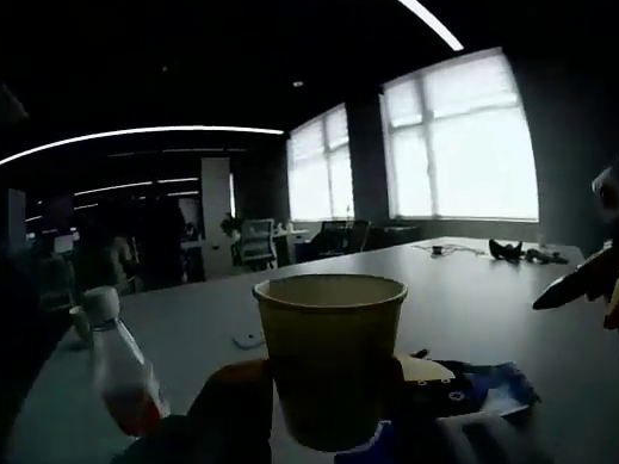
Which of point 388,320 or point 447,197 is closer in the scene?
point 388,320

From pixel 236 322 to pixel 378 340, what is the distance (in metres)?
0.478

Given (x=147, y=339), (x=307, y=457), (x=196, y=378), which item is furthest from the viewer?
(x=147, y=339)

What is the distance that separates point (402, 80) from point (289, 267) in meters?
2.852

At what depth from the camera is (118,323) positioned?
5.34 inches

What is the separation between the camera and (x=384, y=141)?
2.885 meters

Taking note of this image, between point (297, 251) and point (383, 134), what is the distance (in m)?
1.806

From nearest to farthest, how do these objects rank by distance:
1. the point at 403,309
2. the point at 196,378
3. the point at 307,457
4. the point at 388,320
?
the point at 388,320 < the point at 307,457 < the point at 196,378 < the point at 403,309

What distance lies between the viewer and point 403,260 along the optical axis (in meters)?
1.039

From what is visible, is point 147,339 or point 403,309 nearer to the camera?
point 147,339

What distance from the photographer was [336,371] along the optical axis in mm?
83

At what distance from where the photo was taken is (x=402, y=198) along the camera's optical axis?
9.151 ft

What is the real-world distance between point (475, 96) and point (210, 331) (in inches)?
111.87

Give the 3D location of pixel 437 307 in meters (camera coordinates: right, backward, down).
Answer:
(0.281, -0.490, 0.162)

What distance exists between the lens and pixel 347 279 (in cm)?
14.0

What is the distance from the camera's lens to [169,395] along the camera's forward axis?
0.245 meters

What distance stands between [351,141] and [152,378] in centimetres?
359.2

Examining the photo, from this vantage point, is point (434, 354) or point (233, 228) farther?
point (233, 228)

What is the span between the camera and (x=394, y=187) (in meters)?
2.868

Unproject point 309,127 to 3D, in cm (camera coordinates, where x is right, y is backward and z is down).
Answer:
(-1.6, -422.3, -186.3)

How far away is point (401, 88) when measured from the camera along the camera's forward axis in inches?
104.50

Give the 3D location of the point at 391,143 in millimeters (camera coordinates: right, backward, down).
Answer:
(989, -2858, -1097)

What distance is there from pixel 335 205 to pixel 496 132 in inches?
97.62
